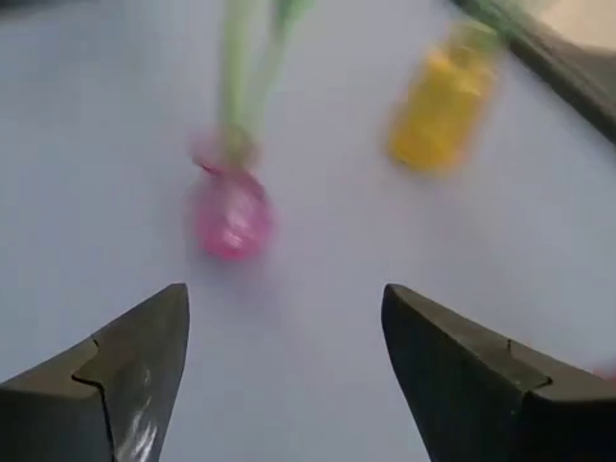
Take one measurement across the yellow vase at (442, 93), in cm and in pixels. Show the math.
Physical size ≈ 5.6 cm
Edge pixels: (414, 82), (482, 110)
Size in the image = sqrt((482 - 414)^2 + (110 - 82)^2) = 74 px
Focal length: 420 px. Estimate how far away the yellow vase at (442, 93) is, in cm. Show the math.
Depth = focal length * physical size / size in the image = 420 * 5.6 / 74 = 31.8 cm
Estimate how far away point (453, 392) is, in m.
0.075
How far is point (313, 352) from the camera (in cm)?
29.6
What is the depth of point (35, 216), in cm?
35.5
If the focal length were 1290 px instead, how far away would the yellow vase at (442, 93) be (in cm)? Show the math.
Depth = focal length * physical size / size in the image = 1290 * 5.6 / 74 = 97.6 cm
